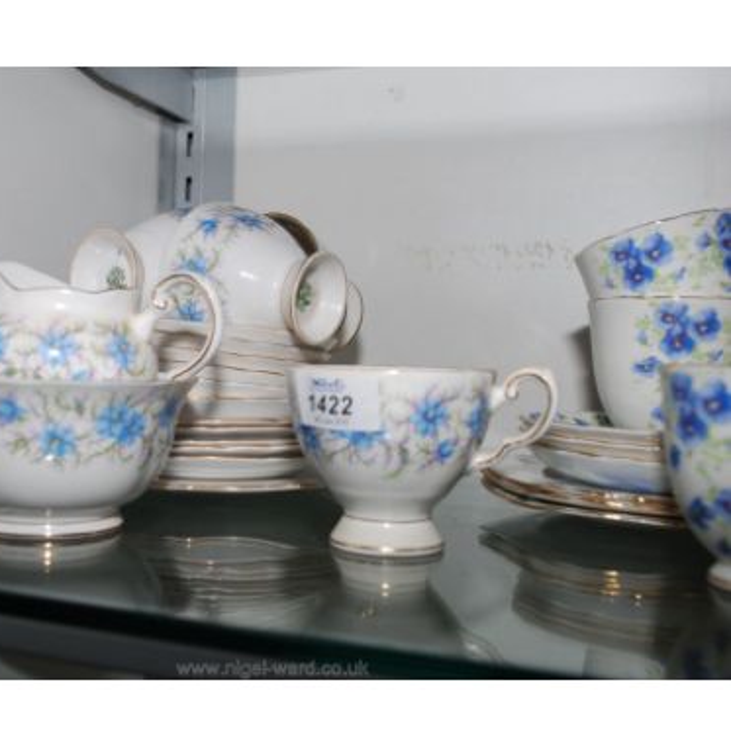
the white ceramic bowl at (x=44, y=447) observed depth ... 58.7 centimetres
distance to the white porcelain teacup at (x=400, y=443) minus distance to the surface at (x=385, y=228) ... -26.5 centimetres
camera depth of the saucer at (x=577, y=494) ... 62.3 centimetres
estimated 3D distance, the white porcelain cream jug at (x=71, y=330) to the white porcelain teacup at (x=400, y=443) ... 14.2 centimetres
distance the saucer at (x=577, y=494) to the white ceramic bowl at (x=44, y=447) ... 22.5 centimetres
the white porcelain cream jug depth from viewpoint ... 60.2 centimetres
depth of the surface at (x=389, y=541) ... 60.2 centimetres
